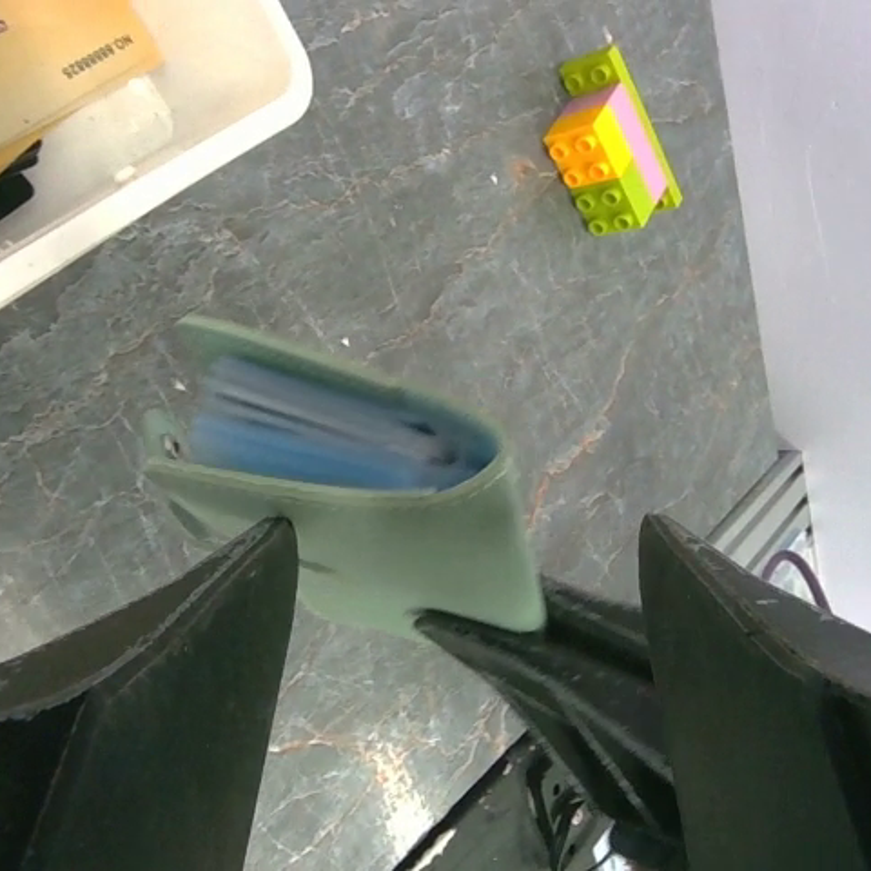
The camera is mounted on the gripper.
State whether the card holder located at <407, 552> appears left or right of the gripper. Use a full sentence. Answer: Relative to the end effector, the card holder located at <407, 552> falls on the left.
